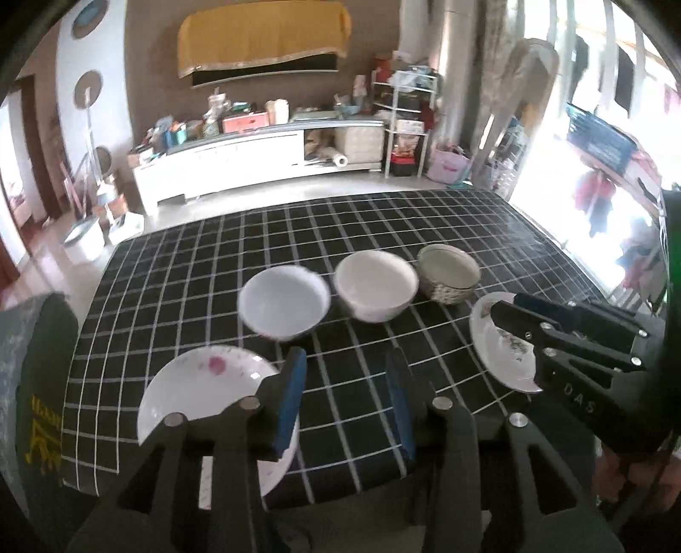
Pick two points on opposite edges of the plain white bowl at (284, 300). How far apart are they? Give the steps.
Actual size ~ 10.6 cm
Opposite edges: (257, 274), (311, 328)
Size in pixels = sqrt((311 - 257)**2 + (328 - 274)**2) = 76 px
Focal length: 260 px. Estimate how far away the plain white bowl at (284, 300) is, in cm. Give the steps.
Depth = focal length * actual size / size in pixels = 260 * 10.6 / 76 = 36.3 cm
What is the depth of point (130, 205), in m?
1.39
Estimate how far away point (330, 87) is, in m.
1.54
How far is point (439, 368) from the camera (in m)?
0.32
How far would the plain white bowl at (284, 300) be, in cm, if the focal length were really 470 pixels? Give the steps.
Depth = focal length * actual size / size in pixels = 470 * 10.6 / 76 = 65.6 cm
